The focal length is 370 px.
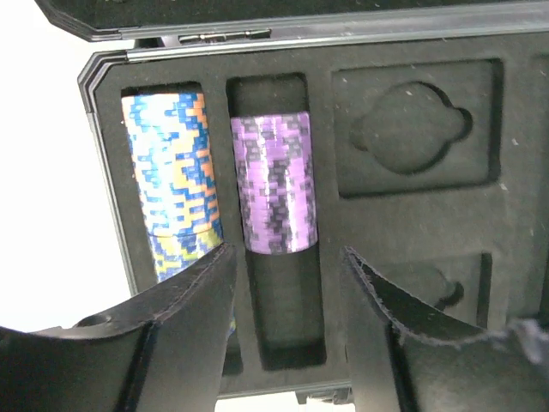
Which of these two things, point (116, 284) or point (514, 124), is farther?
point (116, 284)

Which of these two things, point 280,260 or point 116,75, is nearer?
point 116,75

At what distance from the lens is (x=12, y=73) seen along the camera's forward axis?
9.09 inches

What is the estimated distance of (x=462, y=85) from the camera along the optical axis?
19.6cm

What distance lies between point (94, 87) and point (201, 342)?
143 mm

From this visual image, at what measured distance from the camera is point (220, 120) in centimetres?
18.9

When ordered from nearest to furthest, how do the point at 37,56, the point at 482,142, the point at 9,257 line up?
the point at 482,142
the point at 37,56
the point at 9,257

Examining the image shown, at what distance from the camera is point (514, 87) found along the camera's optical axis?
18.5 centimetres

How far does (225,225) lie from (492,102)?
0.530 feet

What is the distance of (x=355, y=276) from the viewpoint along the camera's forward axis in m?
0.103

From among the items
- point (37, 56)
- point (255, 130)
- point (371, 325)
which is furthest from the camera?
point (37, 56)

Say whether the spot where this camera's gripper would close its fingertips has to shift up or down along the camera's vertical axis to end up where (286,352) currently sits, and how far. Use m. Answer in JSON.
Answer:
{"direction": "down", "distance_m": 0.076}

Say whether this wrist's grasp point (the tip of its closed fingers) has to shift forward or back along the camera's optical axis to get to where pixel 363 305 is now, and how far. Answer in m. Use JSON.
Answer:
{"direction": "back", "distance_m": 0.062}

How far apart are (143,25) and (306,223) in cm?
11.9

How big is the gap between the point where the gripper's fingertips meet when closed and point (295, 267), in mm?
79

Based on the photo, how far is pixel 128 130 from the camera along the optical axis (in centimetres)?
18.1

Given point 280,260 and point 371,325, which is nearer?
point 371,325

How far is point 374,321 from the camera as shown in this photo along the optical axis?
7.5cm

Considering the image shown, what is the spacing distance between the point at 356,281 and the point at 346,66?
0.122m

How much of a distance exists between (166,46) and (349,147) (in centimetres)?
10.5

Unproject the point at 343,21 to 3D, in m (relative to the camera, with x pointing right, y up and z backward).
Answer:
(0.033, 0.087, -0.175)

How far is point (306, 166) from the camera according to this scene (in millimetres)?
184

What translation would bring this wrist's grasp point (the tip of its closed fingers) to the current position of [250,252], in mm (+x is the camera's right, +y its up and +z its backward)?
(-19, -8, -65)

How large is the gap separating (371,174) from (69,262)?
0.212 m

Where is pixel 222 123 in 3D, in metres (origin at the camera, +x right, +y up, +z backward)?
(-0.026, 0.041, -0.189)

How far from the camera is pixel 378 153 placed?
21.4cm

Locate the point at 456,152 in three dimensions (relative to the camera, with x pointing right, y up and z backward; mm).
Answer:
(105, 31, -206)
